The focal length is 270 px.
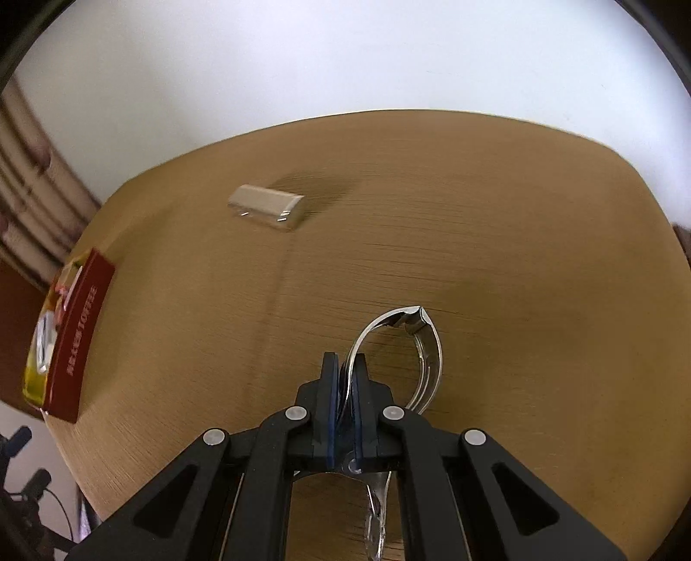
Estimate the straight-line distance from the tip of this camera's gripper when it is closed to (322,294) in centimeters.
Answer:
6.8

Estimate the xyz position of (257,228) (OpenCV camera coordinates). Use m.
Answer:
(-0.082, -0.062, 0.237)

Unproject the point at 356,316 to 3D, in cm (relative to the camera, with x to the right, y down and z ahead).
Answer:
(0.7, 1.5, 17.0)

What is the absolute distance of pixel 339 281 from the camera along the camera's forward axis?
0.19 meters

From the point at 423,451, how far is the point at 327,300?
0.13 meters

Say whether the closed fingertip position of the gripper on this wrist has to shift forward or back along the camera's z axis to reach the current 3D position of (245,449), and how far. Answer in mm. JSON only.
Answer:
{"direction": "back", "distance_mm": 62}

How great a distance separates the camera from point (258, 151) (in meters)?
0.33

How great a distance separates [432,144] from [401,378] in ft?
0.79

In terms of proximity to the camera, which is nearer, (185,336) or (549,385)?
(549,385)

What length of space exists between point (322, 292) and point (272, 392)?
7.6 centimetres

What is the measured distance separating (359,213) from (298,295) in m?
0.08

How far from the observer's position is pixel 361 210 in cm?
21.5

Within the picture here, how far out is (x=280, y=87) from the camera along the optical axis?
29.8 cm

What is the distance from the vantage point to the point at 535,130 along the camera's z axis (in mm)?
231

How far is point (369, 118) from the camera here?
0.988 feet

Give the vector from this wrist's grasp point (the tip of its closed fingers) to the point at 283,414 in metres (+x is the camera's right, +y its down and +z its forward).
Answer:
(-0.021, 0.003, -0.050)

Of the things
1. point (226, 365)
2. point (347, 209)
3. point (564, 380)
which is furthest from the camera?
point (347, 209)

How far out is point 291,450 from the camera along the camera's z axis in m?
0.07

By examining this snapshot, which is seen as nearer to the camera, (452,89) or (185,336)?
(185,336)

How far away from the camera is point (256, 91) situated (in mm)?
307

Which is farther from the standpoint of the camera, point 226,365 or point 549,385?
point 226,365

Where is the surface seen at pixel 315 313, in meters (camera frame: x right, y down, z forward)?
(-0.019, 0.013, 0.178)

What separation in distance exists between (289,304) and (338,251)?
54 millimetres

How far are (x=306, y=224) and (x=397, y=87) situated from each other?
0.24 m

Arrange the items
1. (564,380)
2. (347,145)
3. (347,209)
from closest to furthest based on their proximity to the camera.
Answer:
(564,380) → (347,209) → (347,145)

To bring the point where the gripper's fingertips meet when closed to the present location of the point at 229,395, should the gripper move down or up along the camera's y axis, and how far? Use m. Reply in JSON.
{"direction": "down", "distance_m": 0.034}

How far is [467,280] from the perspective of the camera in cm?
16.4
